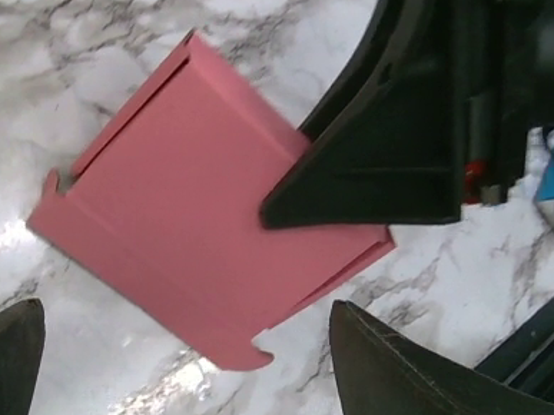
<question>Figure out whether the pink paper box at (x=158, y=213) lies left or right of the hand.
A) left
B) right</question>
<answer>A</answer>
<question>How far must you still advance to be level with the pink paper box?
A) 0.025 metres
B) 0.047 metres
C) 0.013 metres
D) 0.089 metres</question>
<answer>D</answer>
